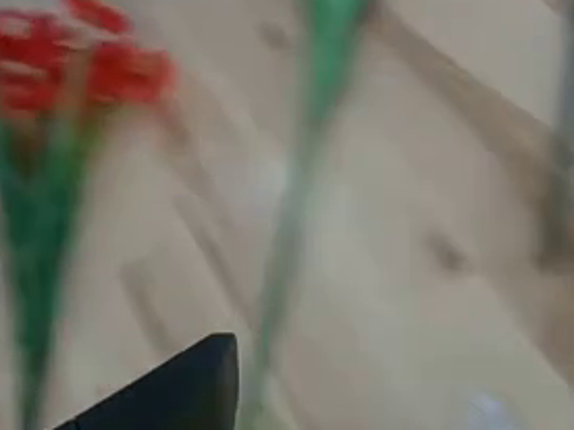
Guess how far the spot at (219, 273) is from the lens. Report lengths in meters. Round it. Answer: That's 0.30 m.
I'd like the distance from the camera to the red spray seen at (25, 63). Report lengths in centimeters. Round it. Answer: I'd estimate 37 cm.
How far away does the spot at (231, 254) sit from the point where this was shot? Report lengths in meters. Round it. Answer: Estimated at 0.30 m.
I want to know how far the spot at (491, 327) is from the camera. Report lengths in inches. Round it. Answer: Estimated at 9 in.
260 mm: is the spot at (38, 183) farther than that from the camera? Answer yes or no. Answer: Yes.
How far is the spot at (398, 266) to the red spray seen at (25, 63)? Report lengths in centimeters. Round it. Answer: Roughly 23 cm.
